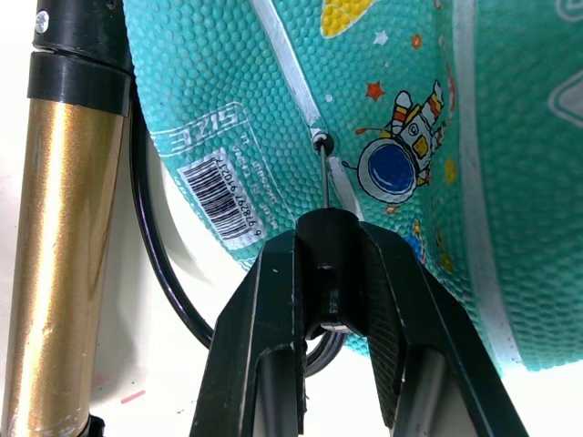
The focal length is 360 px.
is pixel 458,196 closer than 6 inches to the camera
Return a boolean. True
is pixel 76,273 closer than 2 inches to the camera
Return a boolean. False
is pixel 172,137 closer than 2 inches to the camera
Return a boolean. False
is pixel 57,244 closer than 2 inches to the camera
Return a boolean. False
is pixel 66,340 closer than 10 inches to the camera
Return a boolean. True
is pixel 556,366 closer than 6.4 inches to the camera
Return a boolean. True
